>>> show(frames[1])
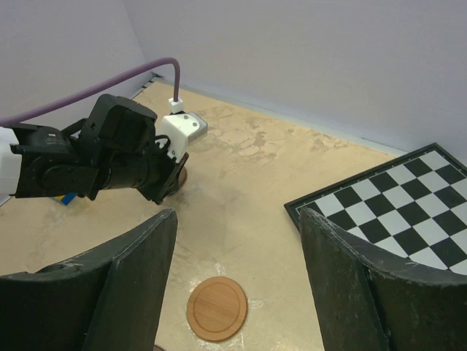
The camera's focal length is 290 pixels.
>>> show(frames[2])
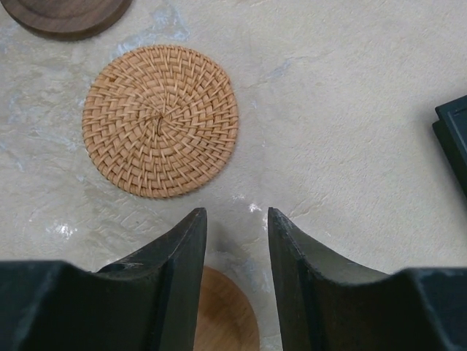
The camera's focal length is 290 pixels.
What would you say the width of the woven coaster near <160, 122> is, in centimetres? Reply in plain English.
Approximately 9.7 centimetres.
